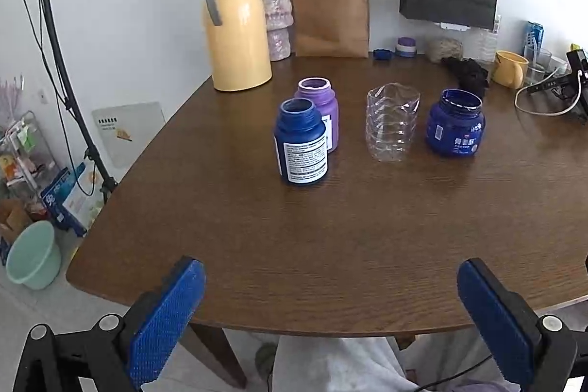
To get the yellow mug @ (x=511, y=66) onto the dark blue bottle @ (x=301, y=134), is the required image direction down or up? Answer in JSON.

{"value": "down"}

To bring the yellow mug to the dark blue bottle, is the motion to the right or to the left in the image? Answer in JSON.

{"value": "left"}

hey, quick one: which side does the wide blue jar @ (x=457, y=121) need to scoot toward to be centred horizontally in the picture? Answer in JSON.

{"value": "left"}

Compared with 10 cm, is the dark blue bottle wider? Answer in JSON.

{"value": false}

When the yellow mug is moved over to the dark blue bottle, does it end up farther from the camera or closer to it? Answer in JSON.

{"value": "closer"}

